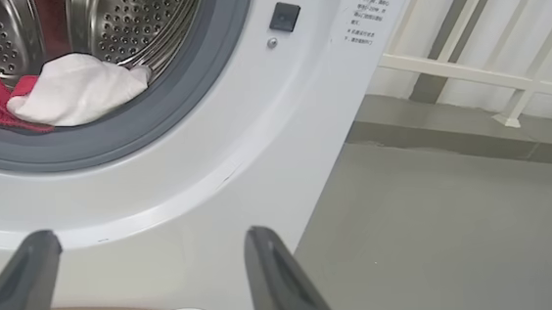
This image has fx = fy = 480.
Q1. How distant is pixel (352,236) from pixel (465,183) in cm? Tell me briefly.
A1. The Euclidean distance from pixel (465,183) to pixel (352,236) measures 46.6 cm.

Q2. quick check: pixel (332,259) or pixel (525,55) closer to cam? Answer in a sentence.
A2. When pixel (332,259) and pixel (525,55) are compared by distance to the camera, the closer is pixel (332,259).

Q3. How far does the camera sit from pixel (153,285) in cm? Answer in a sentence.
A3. From where the picture was taken, pixel (153,285) is about 49.4 cm away.

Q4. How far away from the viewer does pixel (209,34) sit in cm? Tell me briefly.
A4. Pixel (209,34) is at a depth of 38.8 cm.

